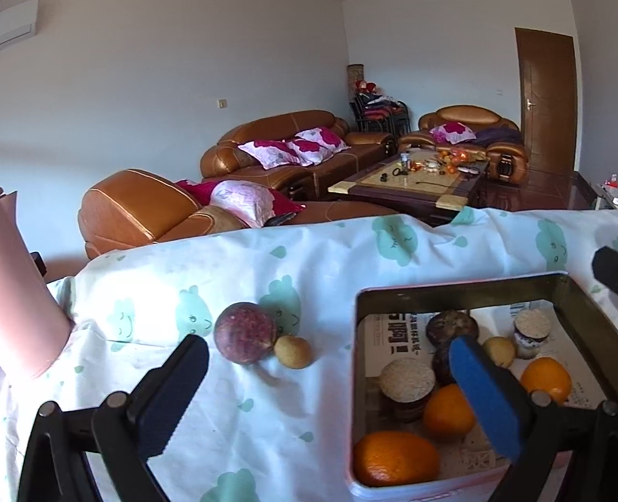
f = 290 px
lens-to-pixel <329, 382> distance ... 19.7 centimeters.
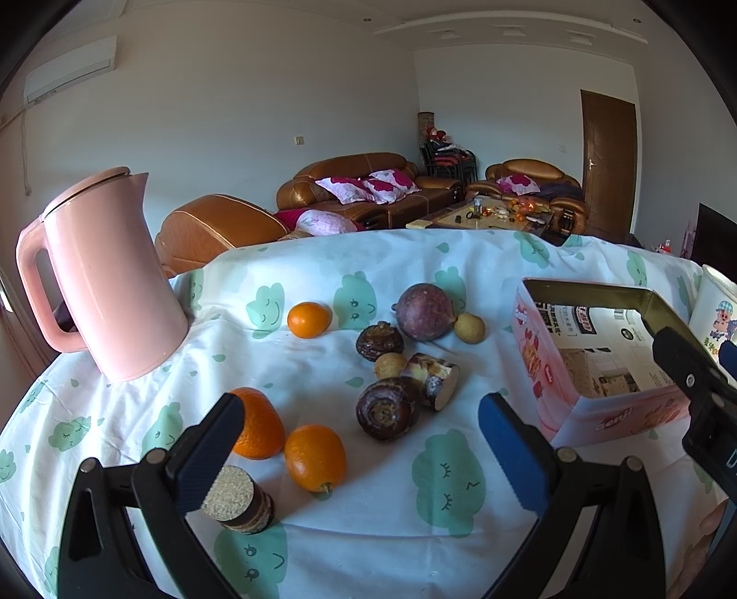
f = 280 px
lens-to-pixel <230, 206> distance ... 109.5 centimeters.
